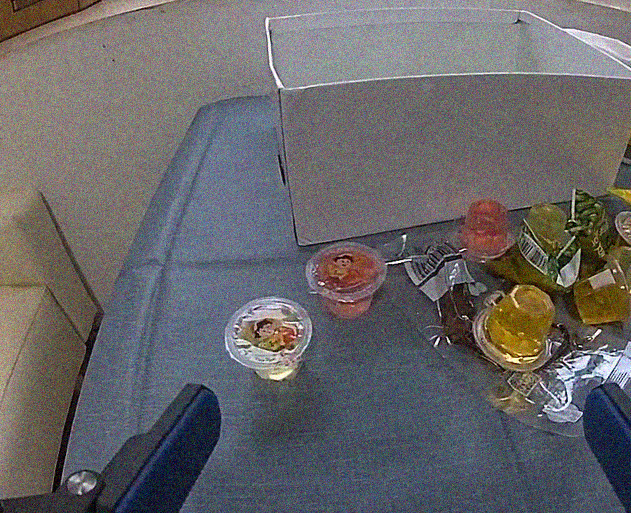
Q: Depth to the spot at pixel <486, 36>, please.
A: Approximately 417 mm
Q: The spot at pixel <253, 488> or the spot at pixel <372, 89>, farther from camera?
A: The spot at pixel <372, 89>
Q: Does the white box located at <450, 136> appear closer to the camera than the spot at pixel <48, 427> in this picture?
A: Yes
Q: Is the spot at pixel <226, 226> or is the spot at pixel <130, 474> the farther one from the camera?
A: The spot at pixel <226, 226>
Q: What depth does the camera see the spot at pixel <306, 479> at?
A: Approximately 199 mm
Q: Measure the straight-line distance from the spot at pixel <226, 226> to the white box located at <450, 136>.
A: Approximately 182 mm
